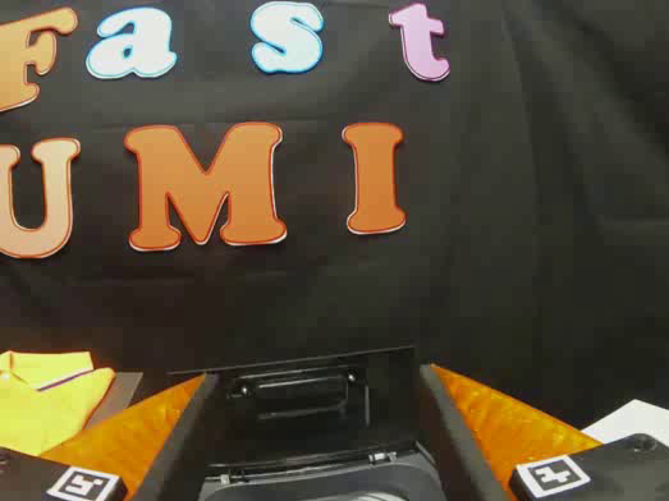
### Tell me if the spot at pixel (477, 77) is beyond 600 mm from the camera. Answer in JSON.
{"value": true}

### Tell me if the spot at pixel (503, 302) is beyond 880 mm from the camera. Answer in JSON.
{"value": true}

### Tell me if the spot at pixel (569, 293) is beyond 2300 mm from the camera. Answer in JSON.
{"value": false}

